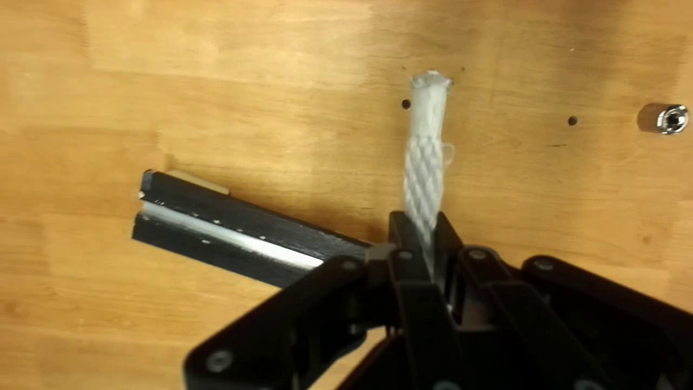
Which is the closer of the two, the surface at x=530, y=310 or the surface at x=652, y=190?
the surface at x=530, y=310
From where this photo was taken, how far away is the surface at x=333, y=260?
12.3 cm
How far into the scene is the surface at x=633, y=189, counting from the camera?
39.9 cm
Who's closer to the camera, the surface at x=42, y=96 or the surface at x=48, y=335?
the surface at x=42, y=96
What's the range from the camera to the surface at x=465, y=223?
41.6 cm
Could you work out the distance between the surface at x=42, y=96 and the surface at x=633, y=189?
59.6 cm
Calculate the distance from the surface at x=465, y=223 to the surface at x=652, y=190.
18.6 cm
